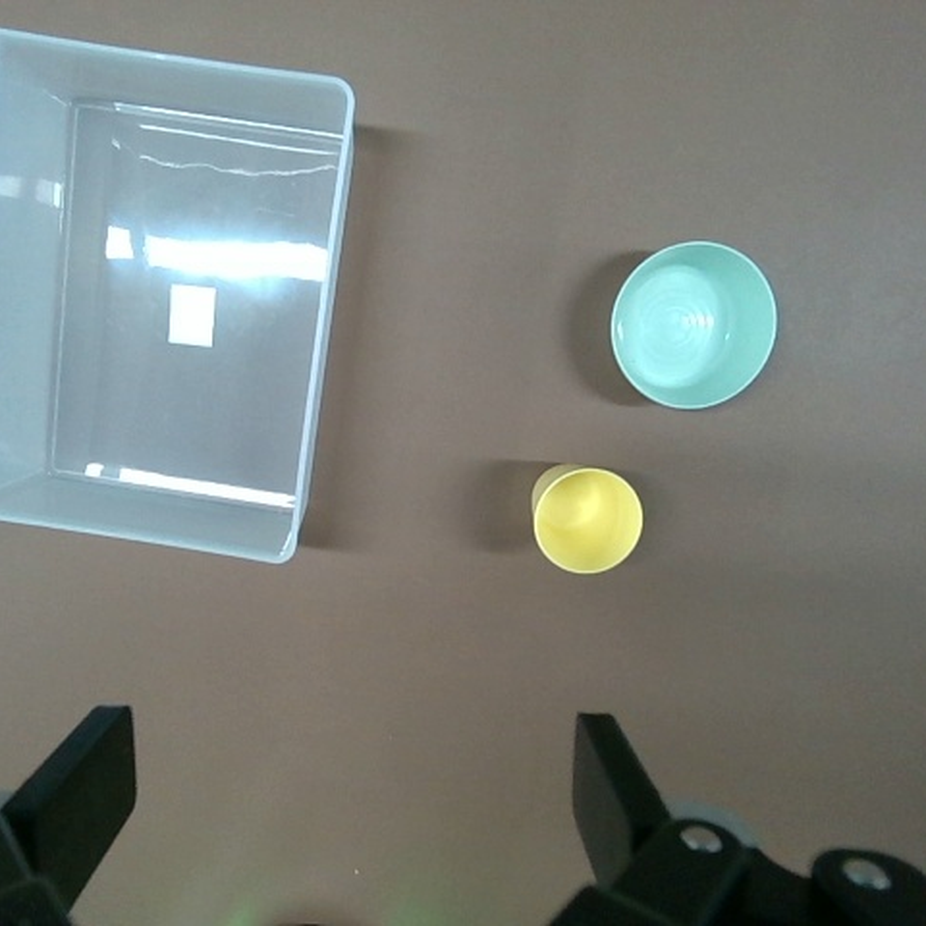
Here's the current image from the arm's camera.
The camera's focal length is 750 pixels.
The camera sees the bowl at 695,319 at a depth of fifty-eight centimetres.
A grasp on the bowl at 695,319 requires a jaw opening of about twelve centimetres.
